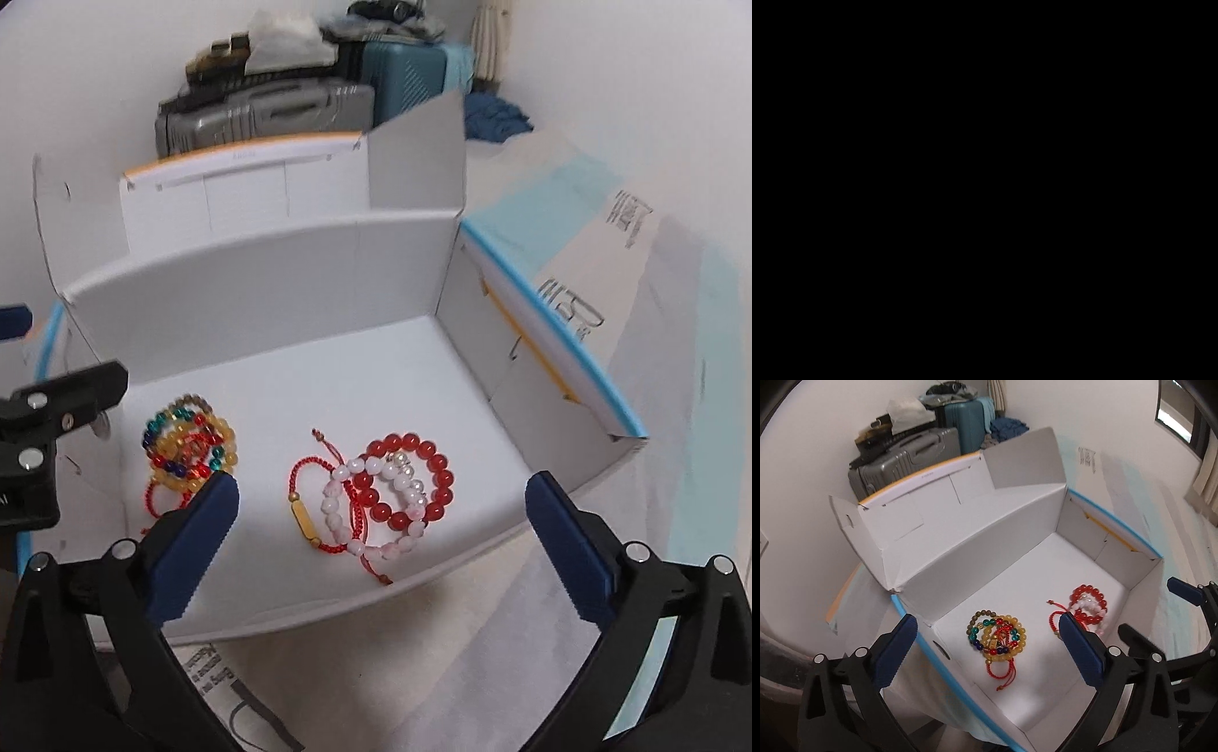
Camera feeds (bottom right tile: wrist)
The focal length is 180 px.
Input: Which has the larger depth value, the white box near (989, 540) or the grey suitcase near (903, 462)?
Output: grey suitcase
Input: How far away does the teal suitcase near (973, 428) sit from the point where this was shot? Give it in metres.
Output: 0.658
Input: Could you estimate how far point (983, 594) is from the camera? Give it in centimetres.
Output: 29.4
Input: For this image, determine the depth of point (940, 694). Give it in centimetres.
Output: 20.7
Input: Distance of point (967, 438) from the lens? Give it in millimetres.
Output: 665
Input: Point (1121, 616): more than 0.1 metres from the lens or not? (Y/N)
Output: Y.
